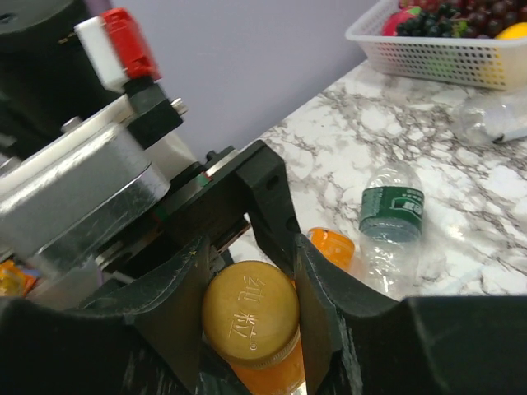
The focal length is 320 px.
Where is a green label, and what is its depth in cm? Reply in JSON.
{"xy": [383, 202], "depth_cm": 39.9}
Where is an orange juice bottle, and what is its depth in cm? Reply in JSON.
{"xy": [251, 309], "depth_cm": 10.9}
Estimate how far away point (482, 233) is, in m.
0.371
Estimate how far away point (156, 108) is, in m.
0.091
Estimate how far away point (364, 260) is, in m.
0.379
